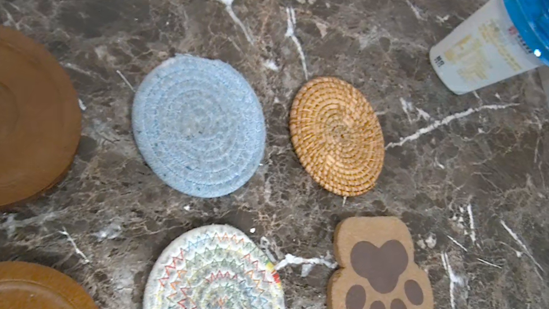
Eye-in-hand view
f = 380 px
- Is the blue-grey crochet coaster at (196, 112) too wide to fit between gripper fingers that open to 18 cm? Write 1 for yes and 0 for no.
- 0
- Is the blue-grey crochet coaster at (196, 112) on the right-hand or left-hand side of the brown paw-shaped coaster at (378, 291) in this picture?
- left
- Down or up: in the picture, where is the blue-grey crochet coaster at (196, 112) compared with the brown paw-shaped coaster at (378, 291)?
- up
